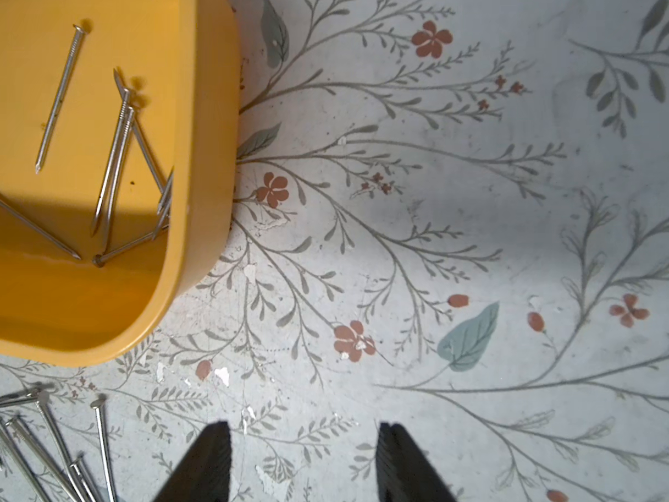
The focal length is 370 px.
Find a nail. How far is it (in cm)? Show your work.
Position in the image: (79, 31)
Opposite edges: (39, 172), (80, 26)
Size in pixels = √((80 - 39)² + (172 - 26)²) = 152 px
Actual size ≈ 7.5 cm
Distance = focal length × actual size / size in pixels = 370 × 7.5 / 152 = 18.3 cm
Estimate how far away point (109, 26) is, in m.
0.185
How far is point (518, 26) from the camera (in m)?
0.148
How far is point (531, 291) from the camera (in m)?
0.155
